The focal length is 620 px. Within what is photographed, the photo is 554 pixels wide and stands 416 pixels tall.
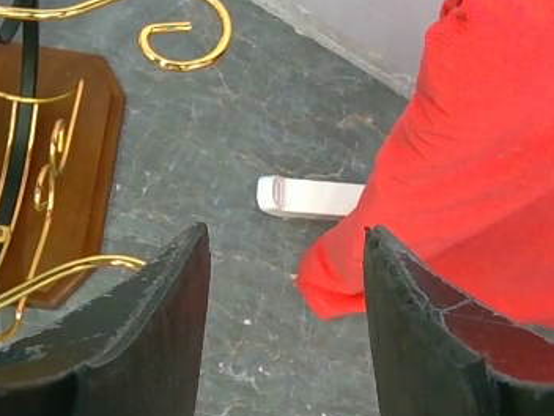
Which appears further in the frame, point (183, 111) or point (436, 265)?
point (183, 111)

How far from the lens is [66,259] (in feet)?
1.546

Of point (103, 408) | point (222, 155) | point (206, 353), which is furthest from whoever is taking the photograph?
point (222, 155)

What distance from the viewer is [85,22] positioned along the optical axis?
1.789ft

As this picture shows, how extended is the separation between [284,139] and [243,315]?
15.9cm

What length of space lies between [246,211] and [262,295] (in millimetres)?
71

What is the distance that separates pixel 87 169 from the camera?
0.493 meters

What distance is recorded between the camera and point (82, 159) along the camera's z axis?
494mm

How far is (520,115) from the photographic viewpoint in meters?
0.218

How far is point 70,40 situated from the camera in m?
0.538

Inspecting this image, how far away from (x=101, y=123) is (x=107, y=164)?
3.5cm

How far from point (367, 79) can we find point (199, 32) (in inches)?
6.50

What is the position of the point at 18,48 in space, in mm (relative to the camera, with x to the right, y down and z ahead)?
(-220, -136, 520)

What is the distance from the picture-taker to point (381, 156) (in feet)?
0.914

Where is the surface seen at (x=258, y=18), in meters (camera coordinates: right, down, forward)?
(-0.017, -0.182, 0.580)

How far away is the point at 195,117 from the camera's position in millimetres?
540

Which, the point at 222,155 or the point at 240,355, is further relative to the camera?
the point at 222,155

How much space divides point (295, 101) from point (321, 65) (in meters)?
0.049

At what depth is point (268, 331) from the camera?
1.641ft

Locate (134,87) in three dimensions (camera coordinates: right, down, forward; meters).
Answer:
(-0.125, -0.106, 0.537)

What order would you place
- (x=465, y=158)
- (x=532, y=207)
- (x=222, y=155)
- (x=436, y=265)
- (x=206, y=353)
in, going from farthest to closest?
(x=222, y=155), (x=206, y=353), (x=436, y=265), (x=532, y=207), (x=465, y=158)

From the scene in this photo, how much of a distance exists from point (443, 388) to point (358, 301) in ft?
1.294

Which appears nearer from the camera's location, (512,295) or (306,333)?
(512,295)
